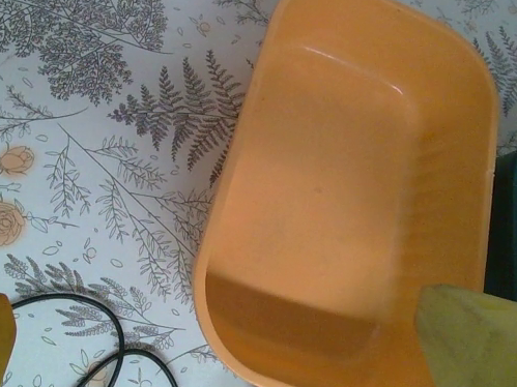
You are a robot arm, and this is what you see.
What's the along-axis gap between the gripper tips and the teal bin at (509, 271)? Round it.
Still 5 in.
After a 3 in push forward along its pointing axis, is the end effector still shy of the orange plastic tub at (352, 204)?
yep
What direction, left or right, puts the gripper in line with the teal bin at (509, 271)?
Going by the photo, right.
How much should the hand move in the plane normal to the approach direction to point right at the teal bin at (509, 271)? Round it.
In the gripper frame, pointing the fingers straight at the teal bin at (509, 271) calls for a shift of 7 in right and 4 in down.
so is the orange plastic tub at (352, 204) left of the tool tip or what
nope
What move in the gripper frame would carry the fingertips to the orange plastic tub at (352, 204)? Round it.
It's 4 in right, 3 in down and 7 in forward in the gripper's frame.
